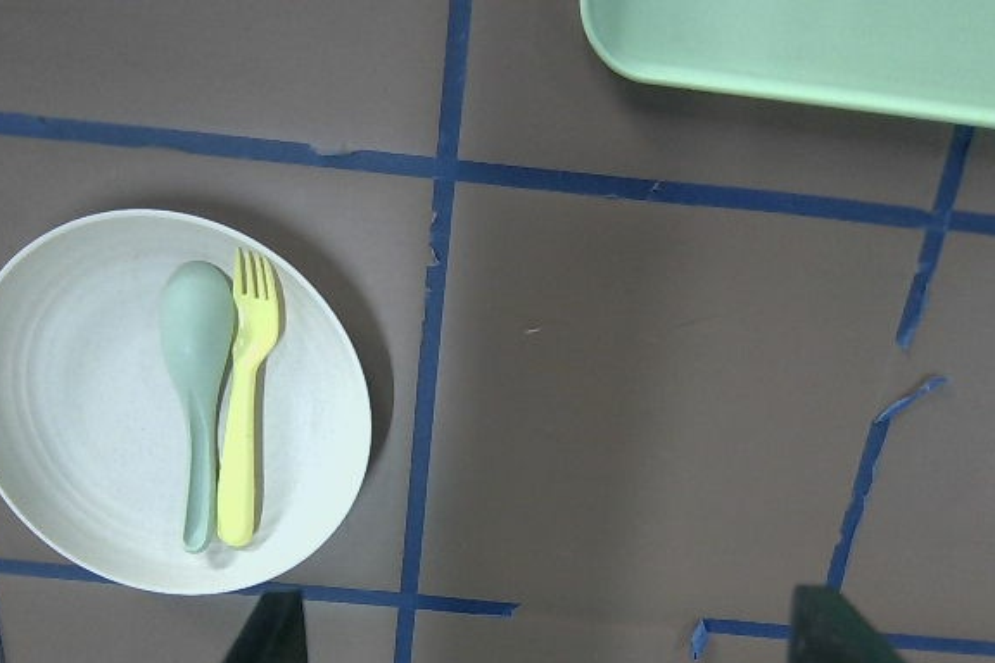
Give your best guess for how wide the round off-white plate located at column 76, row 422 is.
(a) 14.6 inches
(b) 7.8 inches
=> b
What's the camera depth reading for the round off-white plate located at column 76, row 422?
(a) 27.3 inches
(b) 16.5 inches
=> b
